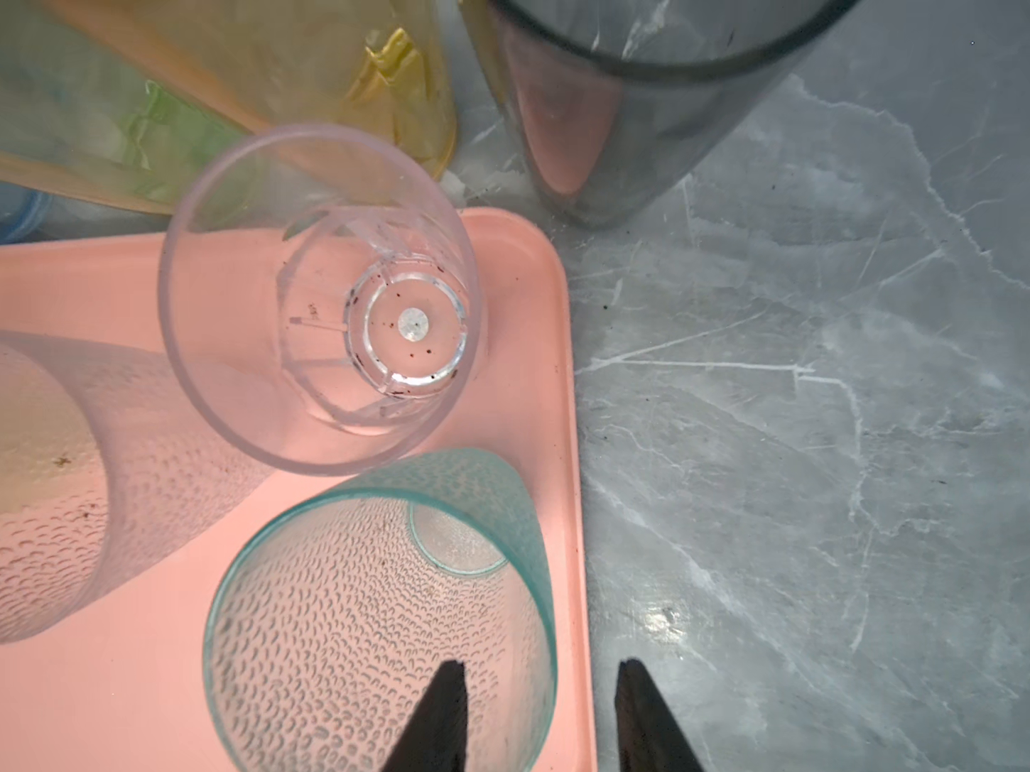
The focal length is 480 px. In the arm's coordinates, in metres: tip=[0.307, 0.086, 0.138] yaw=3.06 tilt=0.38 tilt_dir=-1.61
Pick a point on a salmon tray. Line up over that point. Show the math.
Salmon tray: pixel (32, 738)
Going straight down, the gripper lands at: (558, 512)
Offset right in the picture ≈ -0.256 m
Offset up in the picture ≈ -0.111 m
Picture right, in the arm's axes = (cos(yaw), sin(yaw)) = (cos(3.06), sin(3.06)) = (-0.997, 0.082)
Picture up, in the arm's axes = (-sin(yaw), cos(yaw)) = (-0.082, -0.997)
Move = offset right × picture right + offset up × picture up = -0.256 × (-0.997, 0.082) + (-0.111) × (-0.082, -0.997) = (0.264, 0.090) m
Target = tip + move = (0.307, 0.086) + (0.264, 0.090) = (0.571, 0.176) m
Length of the move = √(0.264² + 0.090²) = 0.279 m
Lined up before the move (within 0.02 m)? 0.279 ≥ 0.02, so no
